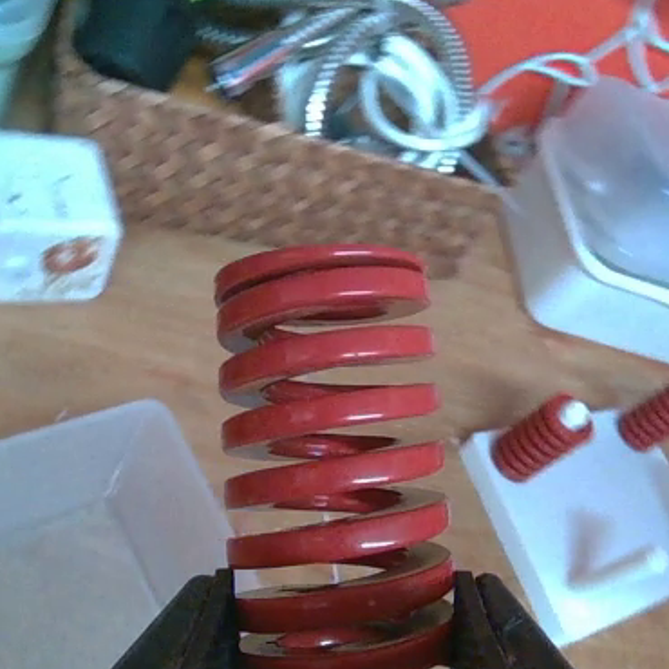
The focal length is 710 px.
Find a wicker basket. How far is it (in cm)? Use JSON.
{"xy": [203, 170], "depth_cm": 36.7}
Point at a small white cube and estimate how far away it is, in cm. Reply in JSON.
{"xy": [42, 217], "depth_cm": 29.9}
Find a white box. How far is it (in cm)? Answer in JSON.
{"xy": [0, 568], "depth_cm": 26.8}
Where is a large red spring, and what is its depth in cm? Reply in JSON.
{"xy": [367, 631], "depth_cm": 8.0}
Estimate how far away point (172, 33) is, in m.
0.33
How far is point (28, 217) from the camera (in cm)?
29.6
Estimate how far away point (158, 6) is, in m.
0.33
